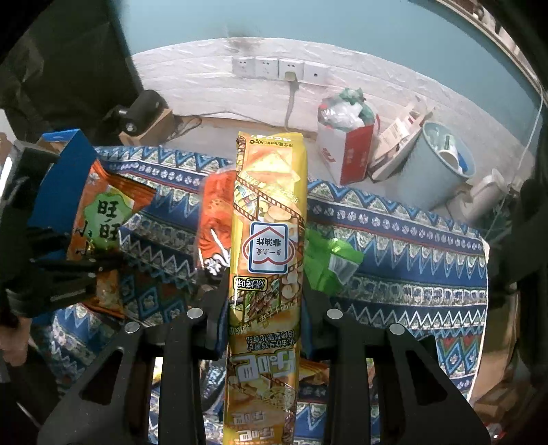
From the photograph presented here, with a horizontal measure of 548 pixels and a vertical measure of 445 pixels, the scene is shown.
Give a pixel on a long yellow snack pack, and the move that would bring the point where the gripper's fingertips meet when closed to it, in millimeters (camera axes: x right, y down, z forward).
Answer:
(269, 219), offset (1, -37, -29)

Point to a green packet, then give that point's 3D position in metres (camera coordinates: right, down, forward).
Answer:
[329, 260], at (0.057, 0.035, 0.180)

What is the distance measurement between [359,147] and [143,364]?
649 mm

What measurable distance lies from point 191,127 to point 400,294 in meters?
1.013

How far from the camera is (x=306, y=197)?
4.26 inches

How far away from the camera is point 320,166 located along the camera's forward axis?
760 millimetres

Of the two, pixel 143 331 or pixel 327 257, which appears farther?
pixel 327 257

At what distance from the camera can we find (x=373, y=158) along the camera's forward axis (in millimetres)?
654

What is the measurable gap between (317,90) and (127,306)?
788 millimetres

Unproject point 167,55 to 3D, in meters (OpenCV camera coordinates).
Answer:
(-0.399, -0.677, 0.589)

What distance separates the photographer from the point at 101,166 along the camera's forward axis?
0.547ft

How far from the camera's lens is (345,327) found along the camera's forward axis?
0.217 feet

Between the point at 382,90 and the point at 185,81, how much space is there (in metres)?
0.772

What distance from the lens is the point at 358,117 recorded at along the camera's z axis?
53.8 cm

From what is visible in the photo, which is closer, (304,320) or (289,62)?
(304,320)

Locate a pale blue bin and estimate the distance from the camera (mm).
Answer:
(442, 161), 424 mm

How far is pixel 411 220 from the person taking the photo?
223 millimetres

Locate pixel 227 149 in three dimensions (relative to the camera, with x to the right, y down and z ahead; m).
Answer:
(-0.153, -0.296, 0.822)

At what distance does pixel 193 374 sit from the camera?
4.8cm
